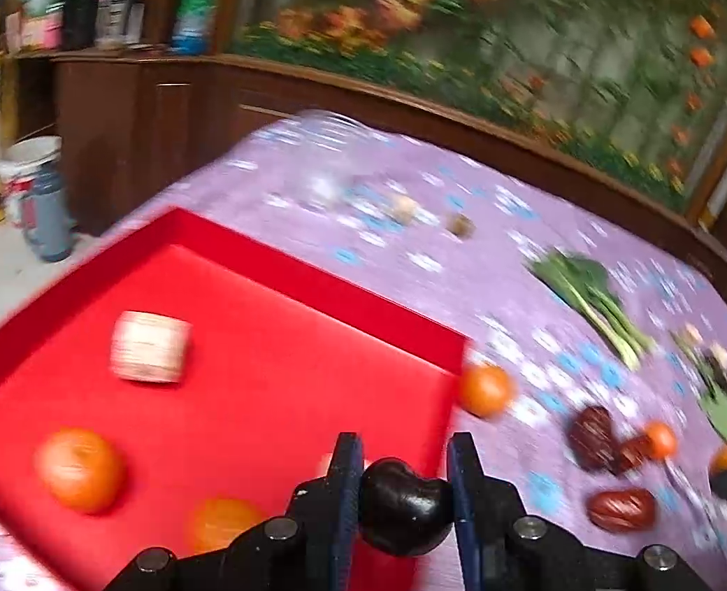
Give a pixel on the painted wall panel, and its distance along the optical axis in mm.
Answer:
(547,2), 1032 mm

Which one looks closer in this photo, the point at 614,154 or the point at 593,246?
the point at 593,246

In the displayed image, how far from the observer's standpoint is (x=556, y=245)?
0.532 meters

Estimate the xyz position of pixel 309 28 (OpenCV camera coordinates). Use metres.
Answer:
(-0.193, -0.865, 1.192)

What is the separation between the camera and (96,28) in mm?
1125

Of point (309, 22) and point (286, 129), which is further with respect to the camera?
point (309, 22)

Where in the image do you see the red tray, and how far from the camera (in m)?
[296, 310], 0.289 m

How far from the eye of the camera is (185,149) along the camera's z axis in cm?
139.1

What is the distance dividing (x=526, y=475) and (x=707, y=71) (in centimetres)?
162.5

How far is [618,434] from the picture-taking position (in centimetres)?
27.5

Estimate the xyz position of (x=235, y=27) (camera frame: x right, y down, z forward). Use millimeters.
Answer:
(-453, -913, 1212)

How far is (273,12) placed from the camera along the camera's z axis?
1193mm

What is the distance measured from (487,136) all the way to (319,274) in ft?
3.782

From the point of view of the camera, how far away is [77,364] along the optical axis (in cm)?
19.9

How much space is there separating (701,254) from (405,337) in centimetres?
155.9

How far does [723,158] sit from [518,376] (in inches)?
60.00

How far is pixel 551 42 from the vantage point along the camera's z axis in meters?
1.115

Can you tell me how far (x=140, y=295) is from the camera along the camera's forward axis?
0.255 m

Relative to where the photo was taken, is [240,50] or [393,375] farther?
[240,50]
